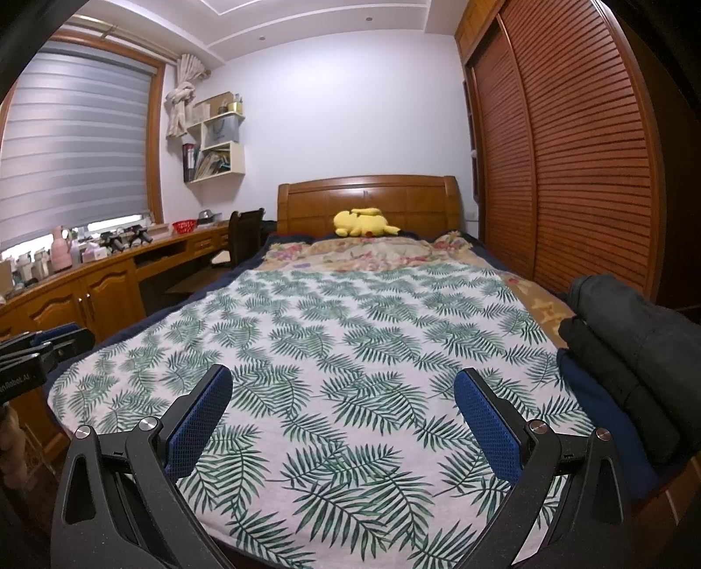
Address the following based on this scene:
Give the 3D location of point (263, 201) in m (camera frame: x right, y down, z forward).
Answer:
(-0.694, -0.783, 2.224)

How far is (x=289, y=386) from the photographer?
492mm

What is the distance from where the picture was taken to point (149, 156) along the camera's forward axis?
1.532m

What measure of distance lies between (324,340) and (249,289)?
55.1cm

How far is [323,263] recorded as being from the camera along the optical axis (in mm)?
1510

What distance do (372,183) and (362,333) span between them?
1.625 m

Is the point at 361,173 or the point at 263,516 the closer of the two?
the point at 263,516

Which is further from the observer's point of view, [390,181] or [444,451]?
[390,181]

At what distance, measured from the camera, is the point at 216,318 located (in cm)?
81.1

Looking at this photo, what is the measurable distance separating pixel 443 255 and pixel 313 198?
1.153 m

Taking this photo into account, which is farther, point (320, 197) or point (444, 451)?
point (320, 197)

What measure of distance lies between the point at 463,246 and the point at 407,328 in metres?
1.160

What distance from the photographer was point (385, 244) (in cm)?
166.7

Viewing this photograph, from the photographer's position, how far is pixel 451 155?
187.9cm

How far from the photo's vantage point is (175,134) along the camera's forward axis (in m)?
1.608

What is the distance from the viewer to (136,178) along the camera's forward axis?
1.479m

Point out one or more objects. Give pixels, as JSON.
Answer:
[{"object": "desk clutter", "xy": [66, 254]}]

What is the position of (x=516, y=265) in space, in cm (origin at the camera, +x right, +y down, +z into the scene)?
(89.6, -12.7, 116.8)
